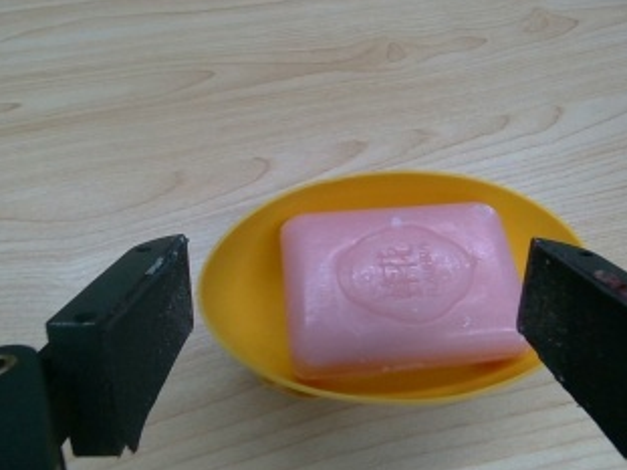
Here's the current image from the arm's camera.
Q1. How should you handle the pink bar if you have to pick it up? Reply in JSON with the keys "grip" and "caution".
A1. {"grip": "close gently on two opposite sides of the bar", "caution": "it may be slippery, so lift slowly and avoid squeezing hard enough to dent it"}

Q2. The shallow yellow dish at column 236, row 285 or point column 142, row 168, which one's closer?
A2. The shallow yellow dish at column 236, row 285.

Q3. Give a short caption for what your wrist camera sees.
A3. Pink soap in a yellow dish

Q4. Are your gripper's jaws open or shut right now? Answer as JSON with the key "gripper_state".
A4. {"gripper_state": "open"}

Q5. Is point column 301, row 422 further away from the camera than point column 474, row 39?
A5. No.

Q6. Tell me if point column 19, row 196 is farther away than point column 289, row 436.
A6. Yes.

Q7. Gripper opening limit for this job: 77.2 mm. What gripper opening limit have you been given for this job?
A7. 77.2 mm

